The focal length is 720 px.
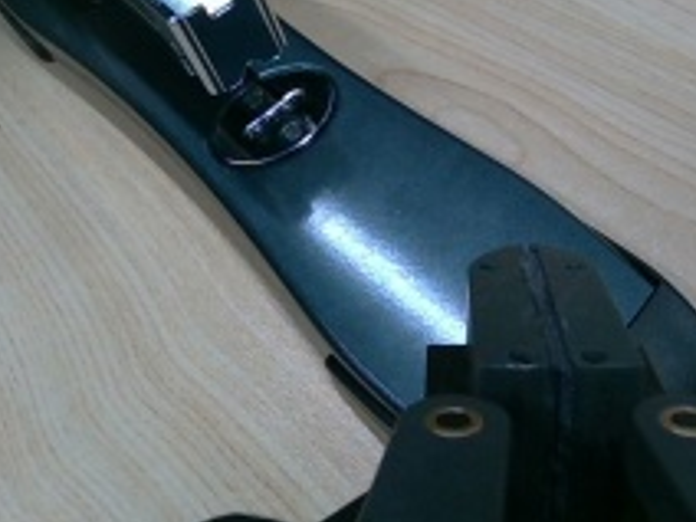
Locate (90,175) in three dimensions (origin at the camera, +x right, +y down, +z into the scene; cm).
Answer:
(-6.0, -2.0, 18.1)

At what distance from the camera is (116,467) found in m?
0.138

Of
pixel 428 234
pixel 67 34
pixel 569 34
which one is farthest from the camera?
pixel 67 34

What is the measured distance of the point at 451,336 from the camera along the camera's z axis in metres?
0.114

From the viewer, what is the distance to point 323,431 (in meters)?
0.130

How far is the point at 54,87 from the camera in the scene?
203mm

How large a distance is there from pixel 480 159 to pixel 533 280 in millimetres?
52

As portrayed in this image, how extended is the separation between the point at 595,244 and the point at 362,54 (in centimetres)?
9.2

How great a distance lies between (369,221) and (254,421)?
0.042 metres

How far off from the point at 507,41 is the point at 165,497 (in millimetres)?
124

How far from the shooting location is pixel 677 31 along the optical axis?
0.514 feet

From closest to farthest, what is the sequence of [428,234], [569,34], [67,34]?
1. [428,234]
2. [569,34]
3. [67,34]

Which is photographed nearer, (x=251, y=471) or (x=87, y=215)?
(x=251, y=471)

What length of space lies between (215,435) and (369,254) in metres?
0.044

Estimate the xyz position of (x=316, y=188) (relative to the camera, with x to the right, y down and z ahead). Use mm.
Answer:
(-5, -14, 140)

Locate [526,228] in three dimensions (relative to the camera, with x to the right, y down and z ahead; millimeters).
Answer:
(30, -5, 116)

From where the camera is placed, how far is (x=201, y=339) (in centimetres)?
14.8

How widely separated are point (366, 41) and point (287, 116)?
0.151 ft

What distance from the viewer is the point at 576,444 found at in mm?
67

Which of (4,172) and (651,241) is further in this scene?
(4,172)

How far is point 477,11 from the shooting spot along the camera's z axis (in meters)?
0.177

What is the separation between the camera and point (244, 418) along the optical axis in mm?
136
